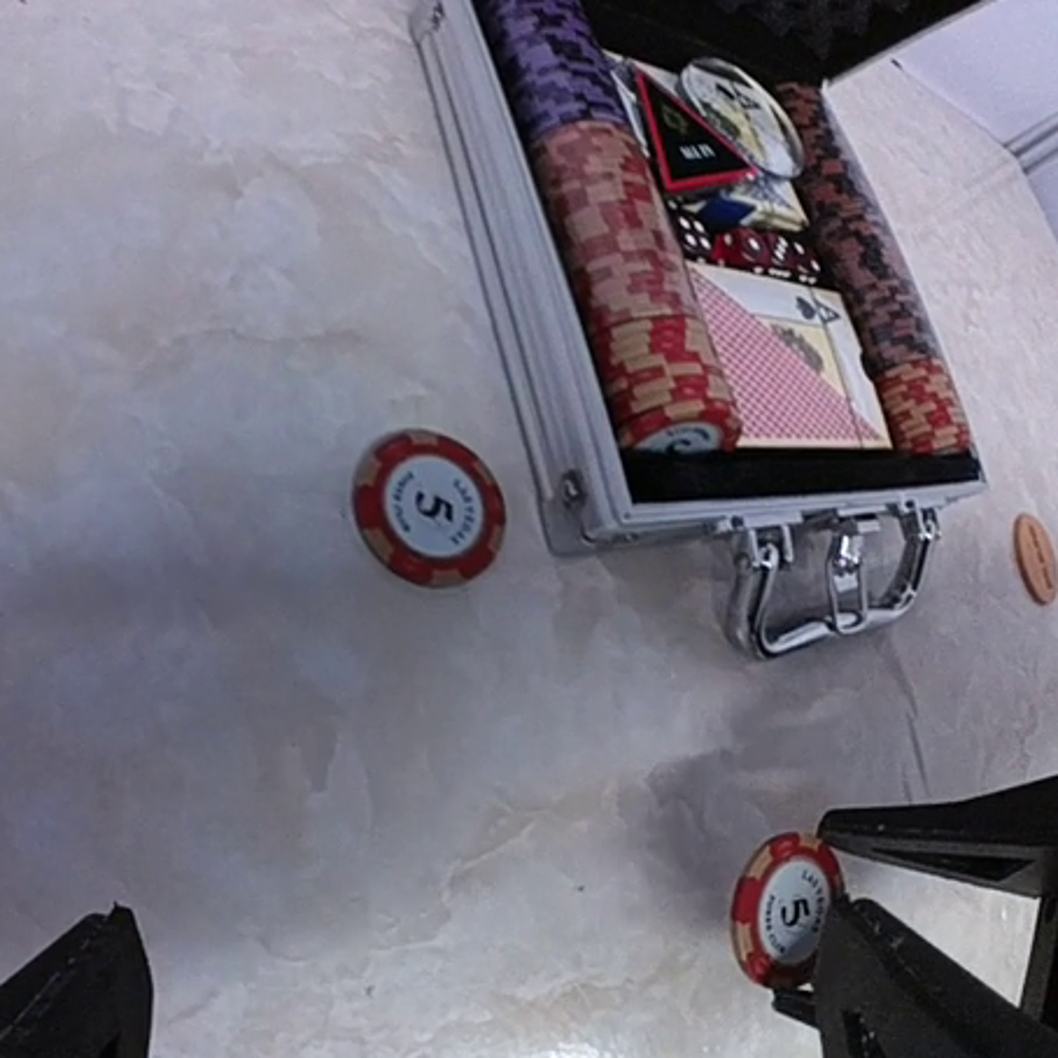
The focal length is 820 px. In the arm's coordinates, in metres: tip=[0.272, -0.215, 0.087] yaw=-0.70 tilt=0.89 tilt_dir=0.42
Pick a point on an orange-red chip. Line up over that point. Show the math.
Orange-red chip: pixel (788, 910)
Going straight down, the gripper lands at: (296, 904)
Gap right in the image: about 0.105 m
Gap up in the image: about -0.007 m
Image right, in the arm's axes = (cos(yaw), sin(yaw)) = (cos(-0.70), sin(-0.70)) = (0.765, -0.644)
Image up, in the arm's axes = (-sin(yaw), cos(yaw)) = (0.644, 0.765)
Move = gap right * image right + gap up * image up = 0.105 * (0.765, -0.644) + (-0.007) * (0.644, 0.765) = (0.076, -0.073) m
New position = tip + move = (0.272, -0.215) + (0.076, -0.073) = (0.348, -0.288) m
Distance to move = sqrt(0.076^2 + (-0.073)^2) = 0.105 m
Lined up before moving (within 0.02 m)? 0.105 >= 0.02, so no
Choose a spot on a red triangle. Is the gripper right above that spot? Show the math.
Red triangle: pixel (688, 136)
Going straight down, the gripper lands at: (296, 904)
Gap right in the image: about 0.109 m
Gap up in the image: about 0.233 m
Image right, in the arm's axes = (cos(yaw), sin(yaw)) = (cos(-0.70), sin(-0.70)) = (0.765, -0.644)
Image up, in the arm's axes = (-sin(yaw), cos(yaw)) = (0.644, 0.765)
Move = gap right * image right + gap up * image up = 0.109 * (0.765, -0.644) + 0.233 * (0.644, 0.765) = (0.233, 0.108) m
New position = tip + move = (0.272, -0.215) + (0.233, 0.108) = (0.505, -0.107) m
Distance to move = sqrt(0.233^2 + 0.108^2) = 0.257 m
Lined up (within 0.02 m)? 0.257 >= 0.02, so no
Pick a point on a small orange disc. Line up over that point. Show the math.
Small orange disc: pixel (1038, 558)
Going straight down, the gripper lands at: (296, 904)
Gap right in the image: about 0.379 m
Gap up in the image: about 0.127 m
Image right, in the arm's axes = (cos(yaw), sin(yaw)) = (cos(-0.70), sin(-0.70)) = (0.765, -0.644)
Image up, in the arm's axes = (-sin(yaw), cos(yaw)) = (0.644, 0.765)
Move = gap right * image right + gap up * image up = 0.379 * (0.765, -0.644) + 0.127 * (0.644, 0.765) = (0.372, -0.147) m
New position = tip + move = (0.272, -0.215) + (0.372, -0.147) = (0.644, -0.362) m
Distance to move = sqrt(0.372^2 + (-0.147)^2) = 0.400 m
Lined up before moving (within 0.02 m)? 0.400 >= 0.02, so no
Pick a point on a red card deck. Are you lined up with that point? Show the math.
Red card deck: pixel (781, 369)
Going straight down, the gripper lands at: (296, 904)
Gap right in the image: about 0.143 m
Gap up in the image: about 0.153 m
Image right, in the arm's axes = (cos(yaw), sin(yaw)) = (cos(-0.70), sin(-0.70)) = (0.765, -0.644)
Image up, in the arm's axes = (-sin(yaw), cos(yaw)) = (0.644, 0.765)
Move = gap right * image right + gap up * image up = 0.143 * (0.765, -0.644) + 0.153 * (0.644, 0.765) = (0.208, 0.025) m
New position = tip + move = (0.272, -0.215) + (0.208, 0.025) = (0.480, -0.190) m
Distance to move = sqrt(0.208^2 + 0.025^2) = 0.209 m
Lined up (within 0.02 m)? 0.209 >= 0.02, so no
